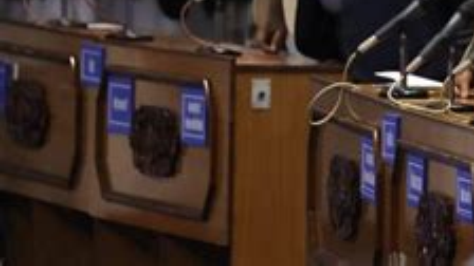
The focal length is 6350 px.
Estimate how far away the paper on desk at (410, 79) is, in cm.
1573.7
